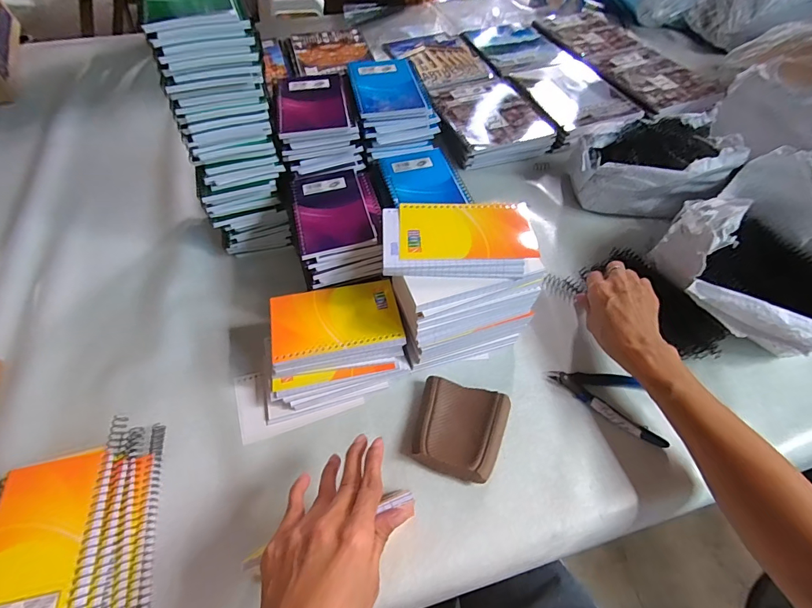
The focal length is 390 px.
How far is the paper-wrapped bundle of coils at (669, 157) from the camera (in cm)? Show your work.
Edges: (576, 198), (743, 138)
Real size ≈ 25.6 cm
Apparent size = √((743 − 576)² + (198 − 138)²) = 177 px
Depth = focal length × real size ÷ apparent size = 390 × 25.6 ÷ 177 = 56.4 cm
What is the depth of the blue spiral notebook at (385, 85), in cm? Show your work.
Edges: (348, 64), (433, 113)
Real size ≈ 12.5 cm
Apparent size = √((433 − 348)² + (113 − 64)²) = 98 px
Depth = focal length × real size ÷ apparent size = 390 × 12.5 ÷ 98 = 49.7 cm
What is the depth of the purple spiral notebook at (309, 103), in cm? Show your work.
Edges: (276, 111), (347, 102)
Real size ≈ 8.8 cm
Apparent size = √((347 − 276)² + (111 − 102)²) = 72 px
Depth = focal length × real size ÷ apparent size = 390 × 8.8 ÷ 72 = 47.7 cm
